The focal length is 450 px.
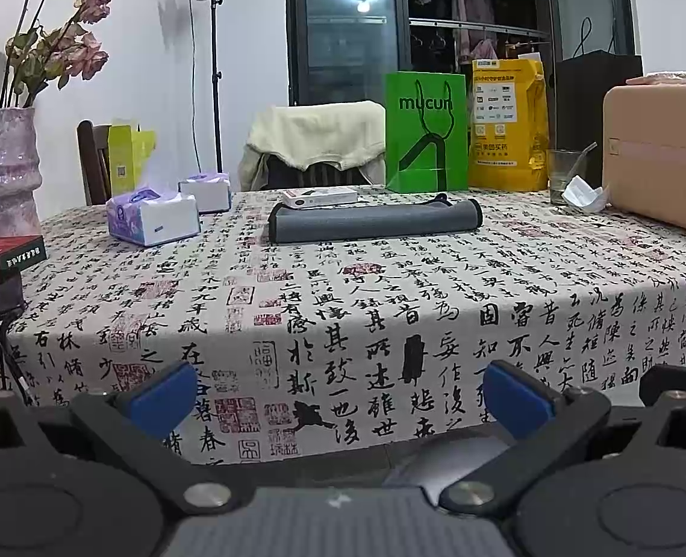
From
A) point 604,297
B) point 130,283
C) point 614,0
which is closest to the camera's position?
point 604,297

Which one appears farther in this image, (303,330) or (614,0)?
(614,0)

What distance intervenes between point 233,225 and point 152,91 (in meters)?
1.325

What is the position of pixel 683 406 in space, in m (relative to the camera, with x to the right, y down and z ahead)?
(0.073, 0.029, 0.074)

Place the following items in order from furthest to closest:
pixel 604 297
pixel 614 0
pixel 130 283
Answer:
pixel 614 0 → pixel 130 283 → pixel 604 297

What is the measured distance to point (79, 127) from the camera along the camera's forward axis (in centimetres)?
104.1

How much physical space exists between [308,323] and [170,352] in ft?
0.372

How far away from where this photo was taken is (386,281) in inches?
16.92

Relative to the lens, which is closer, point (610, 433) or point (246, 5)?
point (610, 433)

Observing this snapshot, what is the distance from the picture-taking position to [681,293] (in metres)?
0.389

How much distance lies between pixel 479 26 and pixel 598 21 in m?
0.996

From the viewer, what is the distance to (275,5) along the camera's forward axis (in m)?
2.016

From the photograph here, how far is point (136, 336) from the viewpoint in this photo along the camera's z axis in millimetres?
334

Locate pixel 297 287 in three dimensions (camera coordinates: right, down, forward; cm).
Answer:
(-4.2, 0.9, 42.3)

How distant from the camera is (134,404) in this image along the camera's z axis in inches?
3.97

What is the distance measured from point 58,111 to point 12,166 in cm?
45.0

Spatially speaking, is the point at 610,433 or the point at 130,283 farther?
the point at 130,283

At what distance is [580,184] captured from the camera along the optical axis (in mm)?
734

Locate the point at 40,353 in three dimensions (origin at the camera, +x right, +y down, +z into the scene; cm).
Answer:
(-26.4, 6.9, 32.6)

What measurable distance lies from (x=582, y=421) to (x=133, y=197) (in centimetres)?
63.7

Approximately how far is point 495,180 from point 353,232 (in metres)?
0.556

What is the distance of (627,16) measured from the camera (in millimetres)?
2249

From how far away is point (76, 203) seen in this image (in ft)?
3.452
